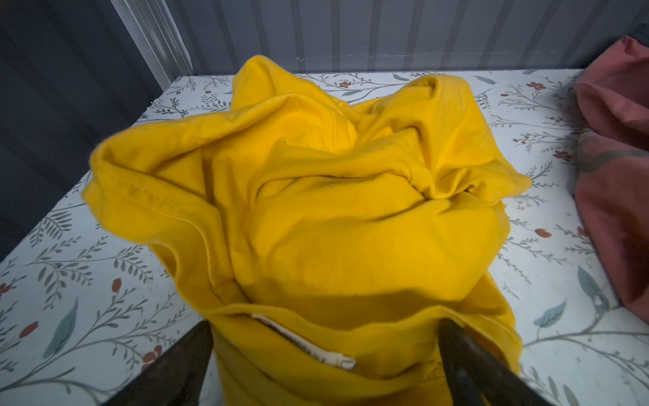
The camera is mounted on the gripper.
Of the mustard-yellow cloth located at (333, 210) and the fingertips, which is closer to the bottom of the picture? the fingertips
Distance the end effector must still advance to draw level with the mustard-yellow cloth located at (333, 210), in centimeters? about 5.1 cm
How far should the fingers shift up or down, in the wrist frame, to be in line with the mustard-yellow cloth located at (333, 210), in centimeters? up by 2.7 cm
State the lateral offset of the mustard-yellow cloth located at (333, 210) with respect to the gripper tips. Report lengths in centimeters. right by 0.7 cm
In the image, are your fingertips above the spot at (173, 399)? yes
